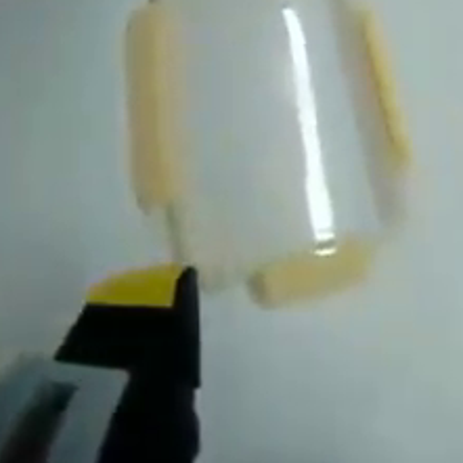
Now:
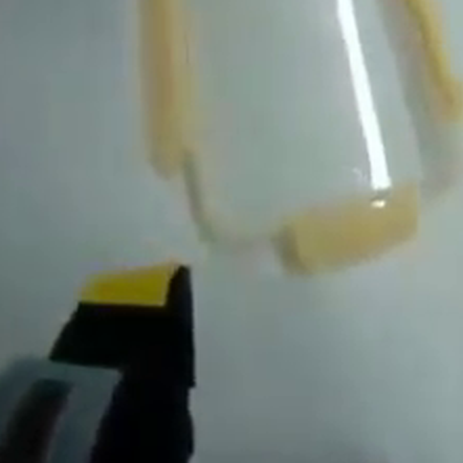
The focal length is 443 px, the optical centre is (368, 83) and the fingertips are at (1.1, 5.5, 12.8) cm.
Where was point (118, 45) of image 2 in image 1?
[105, 86]
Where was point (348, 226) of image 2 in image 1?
[307, 267]
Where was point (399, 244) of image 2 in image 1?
[350, 284]
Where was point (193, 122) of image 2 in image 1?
[175, 164]
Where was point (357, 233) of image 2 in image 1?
[314, 274]
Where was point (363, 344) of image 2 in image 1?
[319, 370]
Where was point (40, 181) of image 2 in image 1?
[30, 203]
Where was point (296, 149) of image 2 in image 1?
[263, 197]
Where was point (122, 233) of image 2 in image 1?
[106, 258]
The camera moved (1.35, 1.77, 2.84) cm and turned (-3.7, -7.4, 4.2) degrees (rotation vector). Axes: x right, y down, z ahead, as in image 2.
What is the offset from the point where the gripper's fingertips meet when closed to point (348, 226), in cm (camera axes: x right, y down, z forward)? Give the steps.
Same point in image 1: (307, 267)
Lens distortion: too large to triangulate
Estimated depth ≈ 20.8 cm
Right of the camera ≈ -1.0 cm
Down from the camera ≈ 6.9 cm
From the fingertips = (right, down, depth) - fingertips = (-1.0, 6.9, 20.8) - (1.1, 5.5, 12.8) = (-2.1, 1.4, 8.0) cm
Is that point where the fingertips would close? no
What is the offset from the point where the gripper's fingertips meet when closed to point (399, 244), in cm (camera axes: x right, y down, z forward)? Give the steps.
Same point in image 1: (350, 284)
Lens distortion: significant, but it mostly cancels in the depth
Without the rotation = (350, 284) rotated by (3.7, 7.4, -4.2) degrees = (420, 250)
Disparity in x = 420 - 399 = 21 px
Pixels from centre = 420 - 368 = 52 px
Depth = (focal length · move right - pixels from centre · move ahead) / disparity = (443 · 1.35 - 52 · 2.84) / 21 = (598.05 - 147.68) / 21 = 450.37 / 21 = 21.4 cm
Right of the camera ≈ 1.5 cm
Down from the camera ≈ 8.1 cm
From the fingertips = (right, down, depth) - fingertips = (1.5, 8.1, 21.4) - (1.1, 5.5, 12.8) = (0.4, 2.6, 8.6) cm
Is that point where the fingertips would close? no
